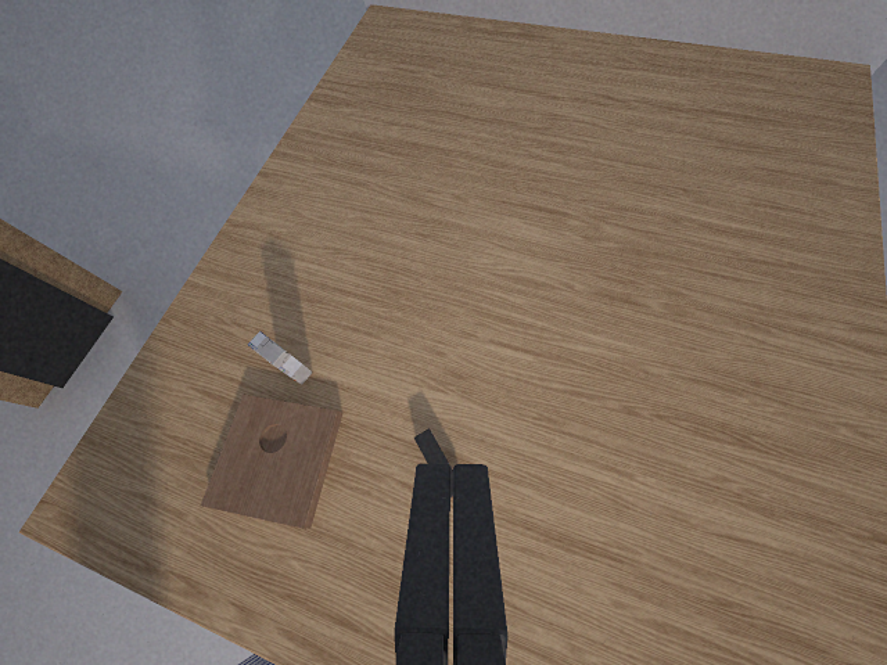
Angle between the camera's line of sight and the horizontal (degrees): 66
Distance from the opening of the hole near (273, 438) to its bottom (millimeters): 6
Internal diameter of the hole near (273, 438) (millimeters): 29
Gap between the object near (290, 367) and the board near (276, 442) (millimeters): 23
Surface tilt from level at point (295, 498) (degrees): 0
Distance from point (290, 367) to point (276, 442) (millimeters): 79
